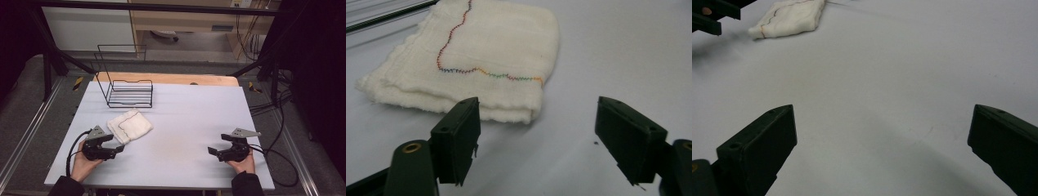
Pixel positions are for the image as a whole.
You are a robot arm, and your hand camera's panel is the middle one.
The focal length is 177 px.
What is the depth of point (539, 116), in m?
0.144
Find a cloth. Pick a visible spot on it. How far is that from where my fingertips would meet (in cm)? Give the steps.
Where the fingertips would meet: pixel (535, 108), depth ≈ 11.2 cm
Cloth: pixel (480, 61), depth ≈ 14.9 cm
Ahead = object depth - fingertip depth = 14.9 - 11.2 = 3.7 cm
Right of the fingertips ≈ -4.2 cm
Down from the fingertips ≈ -3.7 cm
Total distance = √(ahead² + right² + down²) = √(3.7² + (-4.2)² + (-3.7)²) = 6.7 cm
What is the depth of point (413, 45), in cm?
15.4
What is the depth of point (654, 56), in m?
0.202
